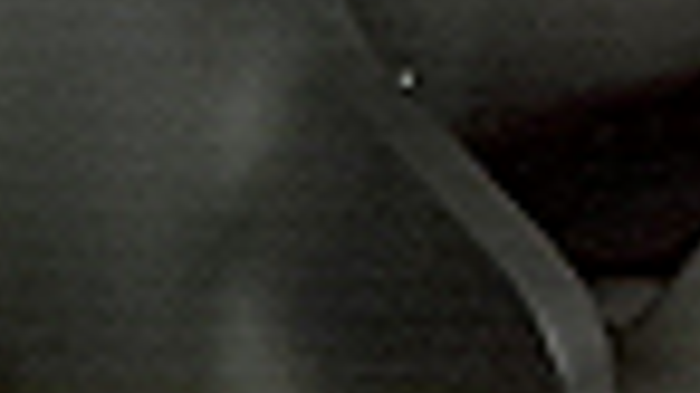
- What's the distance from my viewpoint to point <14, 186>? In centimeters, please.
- Point <14, 186> sits about 12.0 centimeters away.
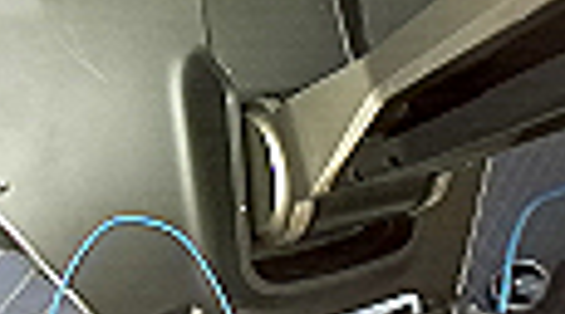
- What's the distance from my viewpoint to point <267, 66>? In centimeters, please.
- Point <267, 66> sits about 48.2 centimeters away.
